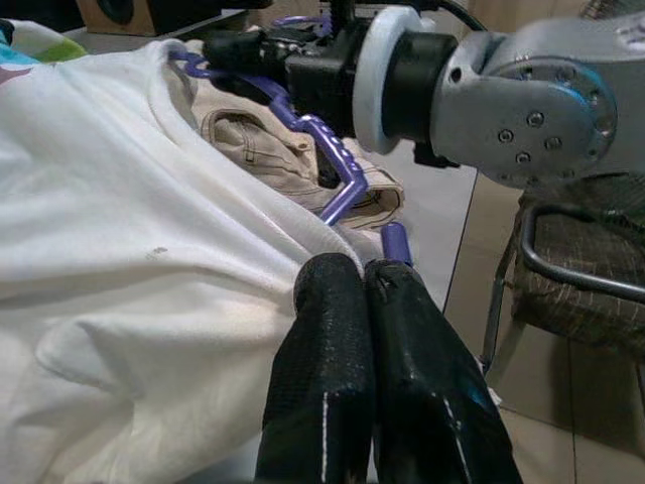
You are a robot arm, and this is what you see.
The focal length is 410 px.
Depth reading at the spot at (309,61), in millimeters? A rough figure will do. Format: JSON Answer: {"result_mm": 185}
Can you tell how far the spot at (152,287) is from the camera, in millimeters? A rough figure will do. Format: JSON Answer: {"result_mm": 122}
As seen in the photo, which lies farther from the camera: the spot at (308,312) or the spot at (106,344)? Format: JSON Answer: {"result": "spot at (106,344)"}
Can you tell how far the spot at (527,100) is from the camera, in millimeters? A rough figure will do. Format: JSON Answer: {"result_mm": 150}
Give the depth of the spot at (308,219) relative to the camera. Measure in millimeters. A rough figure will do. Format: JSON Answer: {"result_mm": 110}
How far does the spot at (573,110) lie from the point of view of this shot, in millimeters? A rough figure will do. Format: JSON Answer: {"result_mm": 144}
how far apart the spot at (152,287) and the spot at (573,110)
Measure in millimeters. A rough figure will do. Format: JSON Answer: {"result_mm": 154}
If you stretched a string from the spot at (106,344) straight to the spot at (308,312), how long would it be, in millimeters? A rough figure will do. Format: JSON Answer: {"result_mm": 82}
